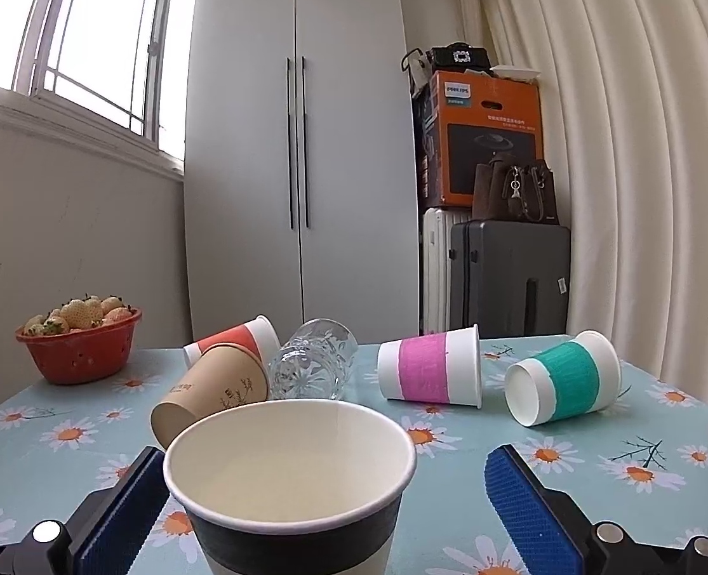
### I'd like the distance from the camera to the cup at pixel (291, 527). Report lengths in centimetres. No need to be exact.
8 cm

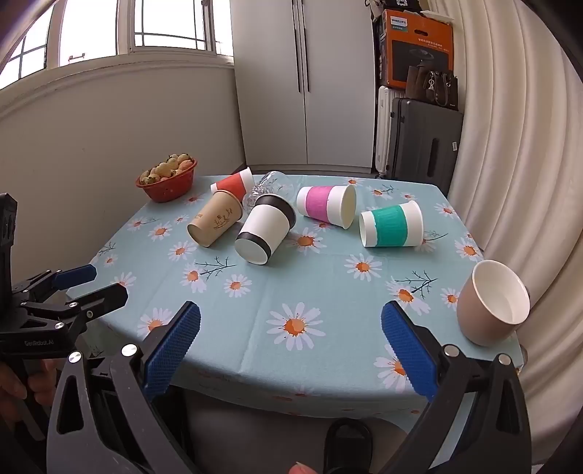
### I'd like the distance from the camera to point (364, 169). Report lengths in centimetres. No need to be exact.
160 cm

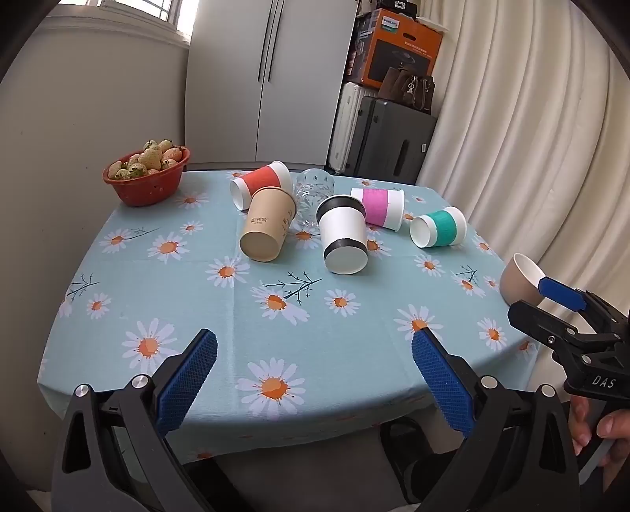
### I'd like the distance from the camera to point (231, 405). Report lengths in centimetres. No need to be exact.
17 cm

